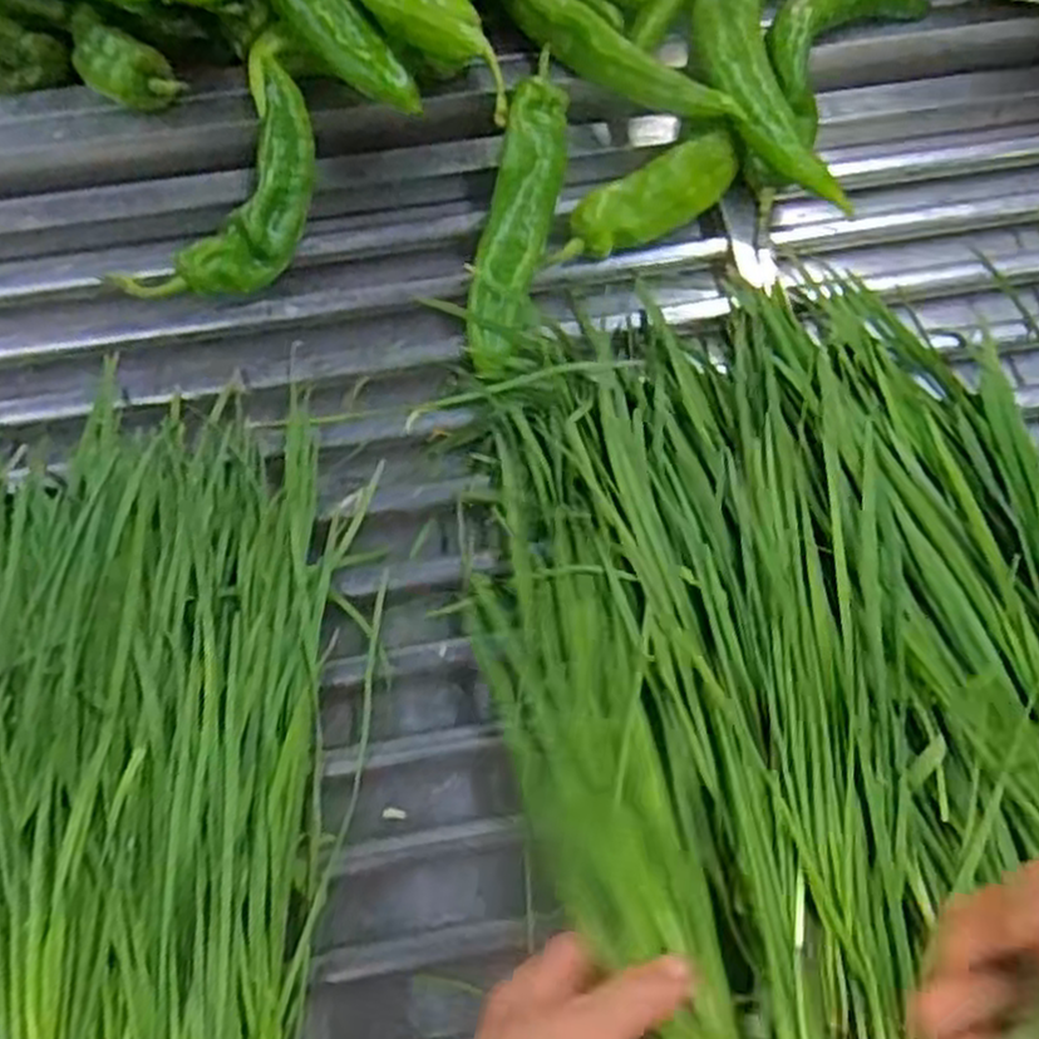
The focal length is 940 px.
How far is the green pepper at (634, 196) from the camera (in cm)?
56.8
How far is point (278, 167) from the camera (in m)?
0.54
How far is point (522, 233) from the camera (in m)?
0.55
